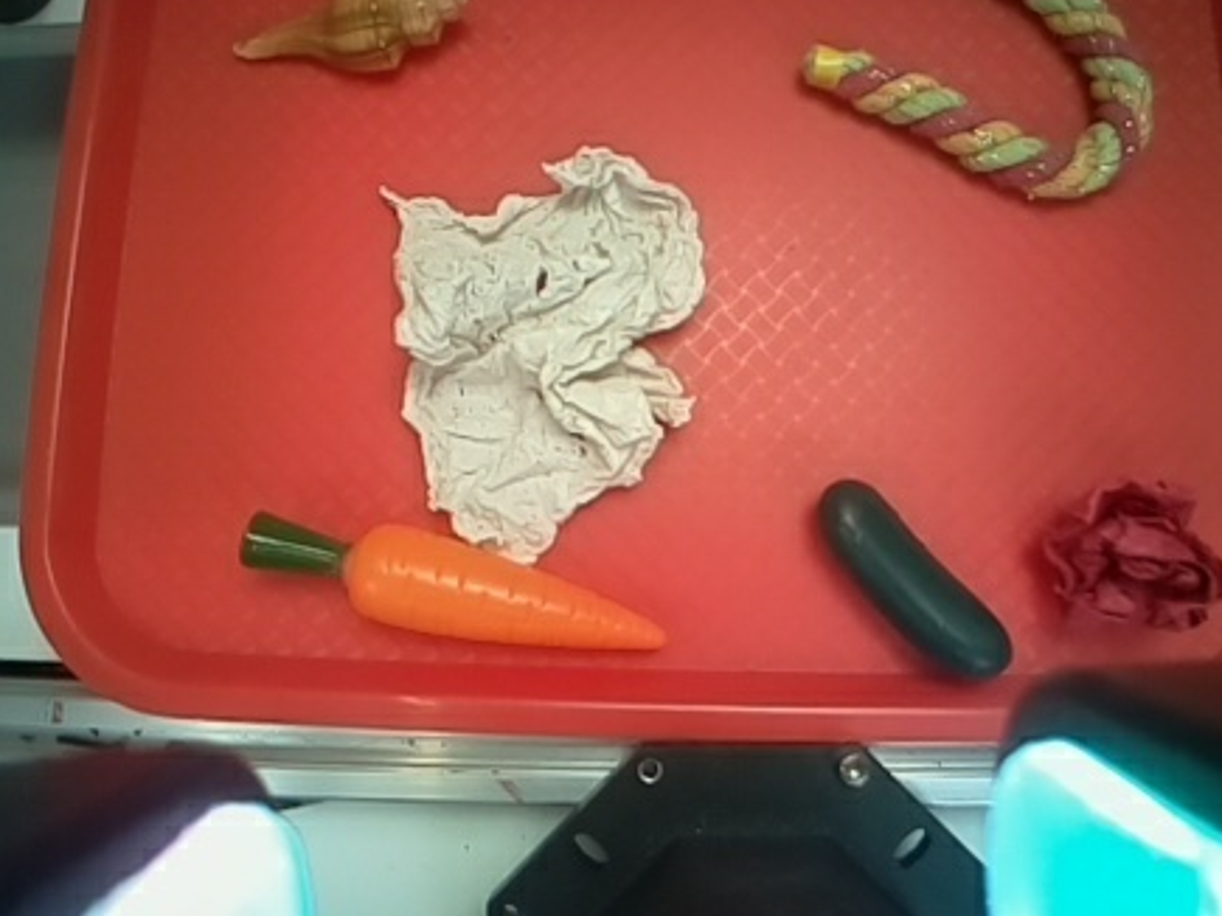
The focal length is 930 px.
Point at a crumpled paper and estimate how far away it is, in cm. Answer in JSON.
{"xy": [540, 344], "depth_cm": 27.4}
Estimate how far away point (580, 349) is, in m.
0.274
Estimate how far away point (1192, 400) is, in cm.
29.2
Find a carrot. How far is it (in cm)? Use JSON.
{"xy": [498, 583], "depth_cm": 27.6}
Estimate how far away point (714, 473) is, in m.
0.289
